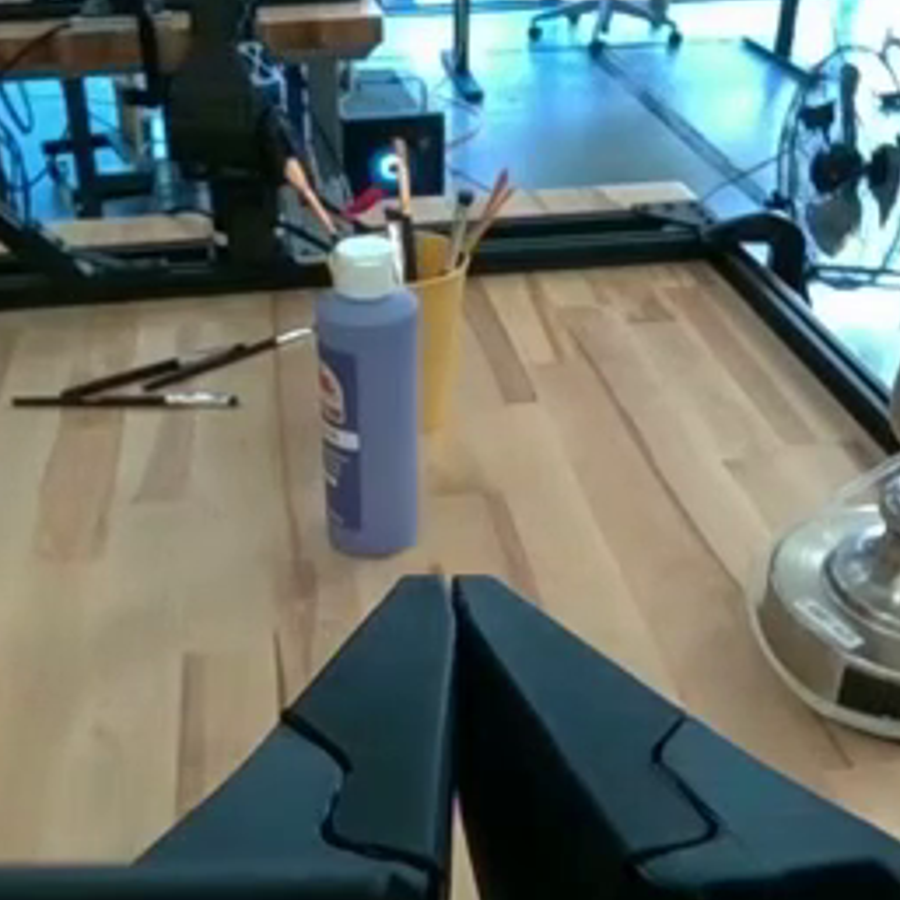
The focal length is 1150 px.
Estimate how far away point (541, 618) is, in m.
0.094
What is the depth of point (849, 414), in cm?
69.7
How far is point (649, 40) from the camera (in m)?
4.705
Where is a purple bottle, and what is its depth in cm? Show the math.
Pixel: (362, 313)
Endpoints: (323, 397), (414, 397)
Apparent size = 414 - 323 = 91 px
Actual size: about 4.4 cm
Distance from the camera = focal length * actual size / apparent size = 1150 * 4.4 / 91 = 55.6 cm
